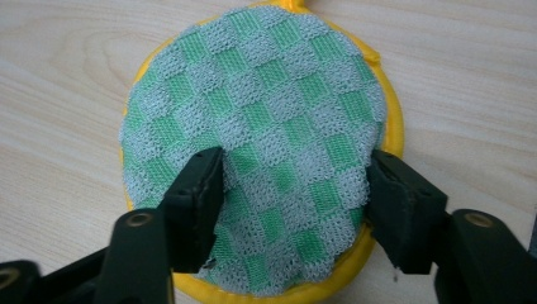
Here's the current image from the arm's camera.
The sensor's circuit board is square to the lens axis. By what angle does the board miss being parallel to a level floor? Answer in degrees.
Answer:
12 deg
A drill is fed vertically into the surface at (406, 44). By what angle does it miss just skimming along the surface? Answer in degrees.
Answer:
90 deg
